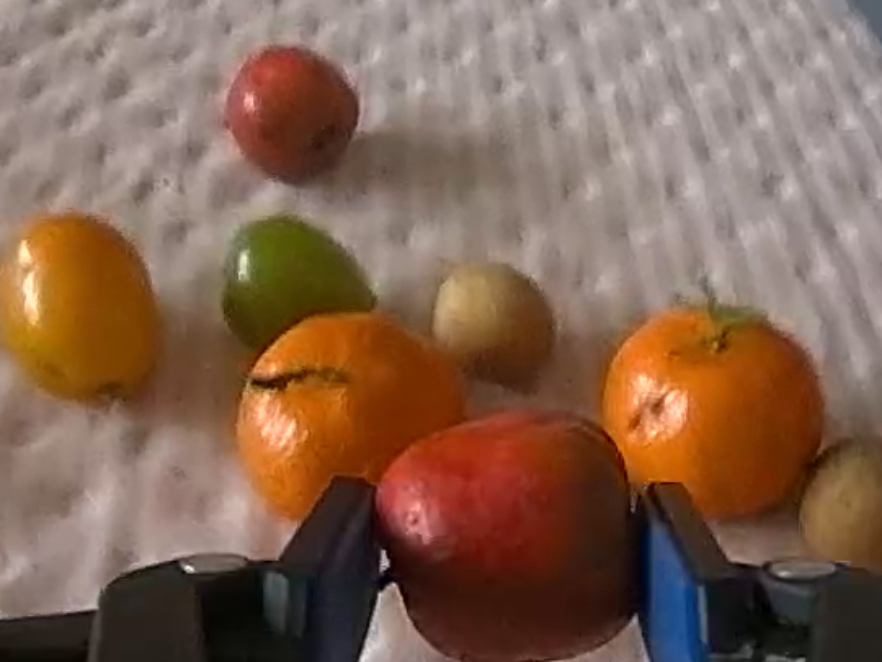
Looking at this image, is the red fruit seen at [507, 517] too wide for a gripper whose fingers open to 0.01 metres?
(A) No
(B) Yes
Answer: B
vertically in the picture, does the red fruit seen at [507, 517] go down or up to reach the green fruit seen at [288, 273]?
(A) up
(B) down
Answer: A
Would a person carrying the red fruit seen at [507, 517] over to the green fruit seen at [288, 273] have to move it toward the right or the left side of the photo?
(A) right
(B) left
Answer: B
